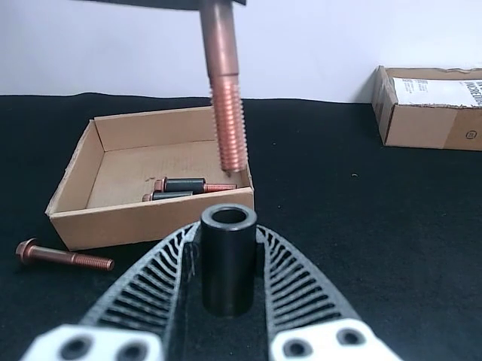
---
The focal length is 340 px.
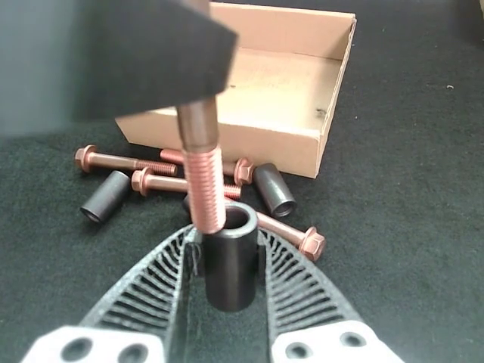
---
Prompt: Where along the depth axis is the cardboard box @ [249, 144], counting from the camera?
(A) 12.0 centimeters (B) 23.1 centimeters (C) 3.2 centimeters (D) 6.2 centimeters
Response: B

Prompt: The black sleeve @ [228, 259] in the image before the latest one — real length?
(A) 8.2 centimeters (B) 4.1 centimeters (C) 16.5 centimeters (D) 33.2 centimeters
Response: B

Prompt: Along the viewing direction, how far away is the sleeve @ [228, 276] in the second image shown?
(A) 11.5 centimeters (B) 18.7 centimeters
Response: A

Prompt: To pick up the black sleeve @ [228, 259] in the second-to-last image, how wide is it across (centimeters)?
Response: 1.9 centimeters

